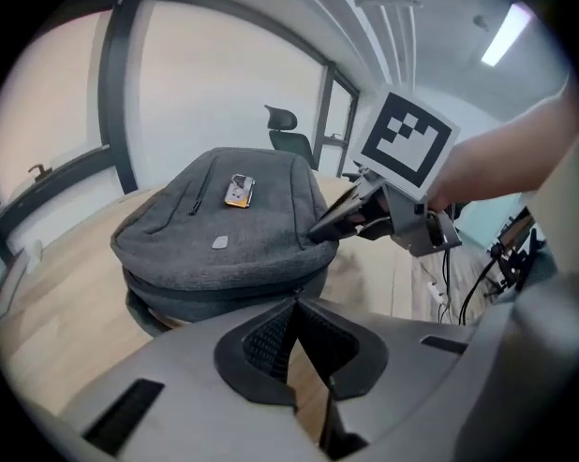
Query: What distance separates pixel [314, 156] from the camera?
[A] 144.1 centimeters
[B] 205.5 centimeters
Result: [A]
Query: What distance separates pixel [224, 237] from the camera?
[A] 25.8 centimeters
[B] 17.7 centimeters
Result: [B]
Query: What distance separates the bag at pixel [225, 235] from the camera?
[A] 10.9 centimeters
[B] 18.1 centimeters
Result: [B]
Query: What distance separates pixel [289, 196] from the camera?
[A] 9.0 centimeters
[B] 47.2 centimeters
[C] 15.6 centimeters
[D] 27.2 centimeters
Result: [D]
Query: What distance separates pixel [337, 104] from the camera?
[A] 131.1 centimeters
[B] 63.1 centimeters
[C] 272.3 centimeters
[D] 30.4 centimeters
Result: [A]
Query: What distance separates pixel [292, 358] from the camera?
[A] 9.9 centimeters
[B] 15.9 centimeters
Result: [A]
